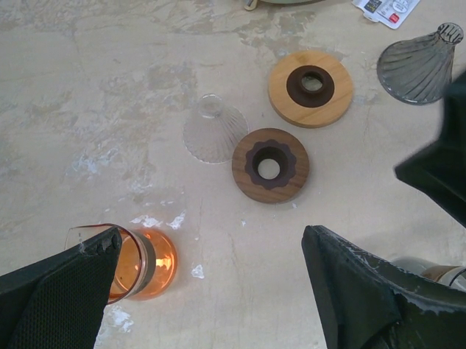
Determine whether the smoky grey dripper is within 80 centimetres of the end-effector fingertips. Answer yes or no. Yes.
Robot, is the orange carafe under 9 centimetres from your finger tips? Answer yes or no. No.
